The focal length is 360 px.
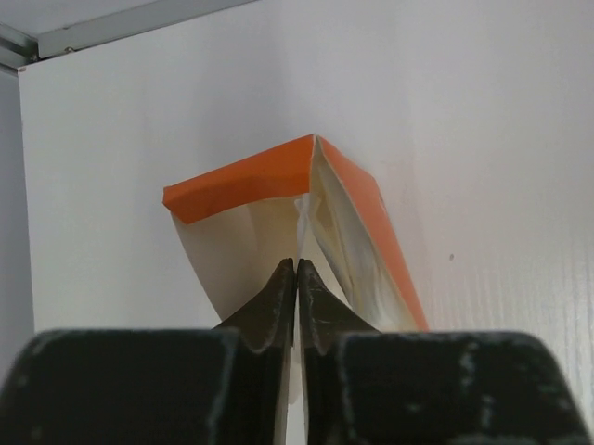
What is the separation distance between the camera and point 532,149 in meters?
0.196

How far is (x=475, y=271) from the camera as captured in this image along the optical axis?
0.205 metres

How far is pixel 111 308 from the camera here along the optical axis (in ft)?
0.938

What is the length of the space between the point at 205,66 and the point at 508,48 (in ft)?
0.630

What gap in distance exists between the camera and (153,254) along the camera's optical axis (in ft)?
0.895

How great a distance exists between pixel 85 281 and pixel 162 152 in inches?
4.97

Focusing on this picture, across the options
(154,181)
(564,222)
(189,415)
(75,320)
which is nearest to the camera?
(189,415)

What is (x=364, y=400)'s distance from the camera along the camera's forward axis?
0.102 ft

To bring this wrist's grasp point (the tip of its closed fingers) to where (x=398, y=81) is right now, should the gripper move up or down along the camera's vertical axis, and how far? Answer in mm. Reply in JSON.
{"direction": "up", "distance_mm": 104}

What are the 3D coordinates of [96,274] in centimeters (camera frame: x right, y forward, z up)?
(-16.4, 29.0, -4.0)

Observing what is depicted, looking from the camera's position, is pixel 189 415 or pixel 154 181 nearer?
pixel 189 415

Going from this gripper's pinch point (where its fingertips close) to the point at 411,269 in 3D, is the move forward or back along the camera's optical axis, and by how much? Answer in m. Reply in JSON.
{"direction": "forward", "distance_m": 0.067}

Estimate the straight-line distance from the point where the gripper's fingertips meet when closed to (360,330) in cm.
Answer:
7.0

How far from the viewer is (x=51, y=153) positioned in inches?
11.94

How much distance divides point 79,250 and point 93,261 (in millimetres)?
17

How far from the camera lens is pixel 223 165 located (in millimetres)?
254

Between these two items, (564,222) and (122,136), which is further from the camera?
(122,136)

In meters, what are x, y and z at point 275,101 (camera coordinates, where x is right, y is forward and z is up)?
(-0.017, 0.241, 0.083)

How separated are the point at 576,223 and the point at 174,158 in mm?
255

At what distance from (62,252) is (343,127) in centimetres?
25.2

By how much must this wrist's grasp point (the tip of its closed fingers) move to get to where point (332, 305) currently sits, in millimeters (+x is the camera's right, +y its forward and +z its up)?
(11, -52, -4)

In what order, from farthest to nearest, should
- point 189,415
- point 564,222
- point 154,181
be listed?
point 154,181
point 564,222
point 189,415

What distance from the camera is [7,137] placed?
0.329 m

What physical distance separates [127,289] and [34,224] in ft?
0.367

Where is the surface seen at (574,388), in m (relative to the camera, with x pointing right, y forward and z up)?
(0.146, 0.191, -0.087)

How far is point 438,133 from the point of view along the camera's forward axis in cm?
21.0

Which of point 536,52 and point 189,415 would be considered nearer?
point 189,415
